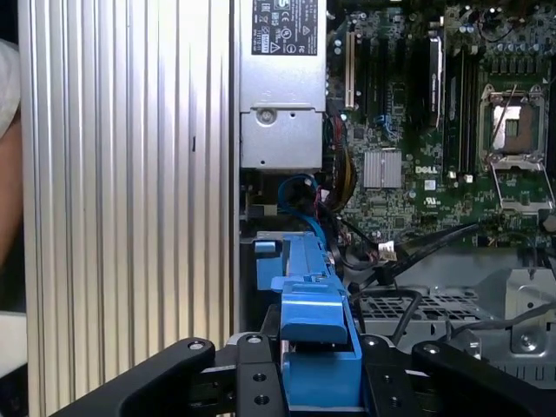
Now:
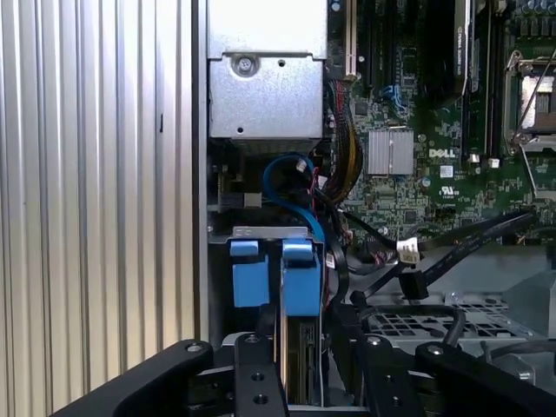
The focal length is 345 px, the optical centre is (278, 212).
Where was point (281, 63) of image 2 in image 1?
[292, 115]
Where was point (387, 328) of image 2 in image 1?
[377, 313]
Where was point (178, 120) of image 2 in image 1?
[208, 141]
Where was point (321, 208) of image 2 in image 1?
[324, 215]
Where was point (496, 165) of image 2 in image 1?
[470, 180]
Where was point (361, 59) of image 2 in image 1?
[358, 93]
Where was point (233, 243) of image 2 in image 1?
[257, 243]
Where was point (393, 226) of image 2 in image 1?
[385, 230]
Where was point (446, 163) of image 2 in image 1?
[430, 178]
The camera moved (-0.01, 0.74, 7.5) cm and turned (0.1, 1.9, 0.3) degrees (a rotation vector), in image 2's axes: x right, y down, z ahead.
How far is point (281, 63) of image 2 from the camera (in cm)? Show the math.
In image 1: (292, 115)
Lens distortion: small
Without the rotation = (292, 115) rotated by (-0.1, -1.9, -0.3) degrees = (280, 116)
Shift in y = 116 − 63 = 53 px
Pixels from centre = 116 − 212 = -96 px
Depth = (focal length × move down − pixels from centre × move ahead) ÷ shift = (345 × 0.74 − (-96) × 7.5) ÷ 53 = (255.3 − (-720)) ÷ 53 = 975.3 ÷ 53 = 18.4 cm
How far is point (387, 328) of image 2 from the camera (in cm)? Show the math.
In image 1: (377, 313)
Lens distortion: small
Without the rotation = (377, 313) rotated by (-0.1, -1.9, -0.3) degrees = (365, 312)
Shift in x = 365 − 387 = -22 px
Pixels from centre = 365 − 278 = 87 px
Depth = (focal length × move right − pixels from centre × move ahead) ÷ shift = (345 × (-0.01) − 87 × 7.5) ÷ (-22) = (-3.45 − 652.5) ÷ (-22) = -655.95 ÷ (-22) = 29.8 cm
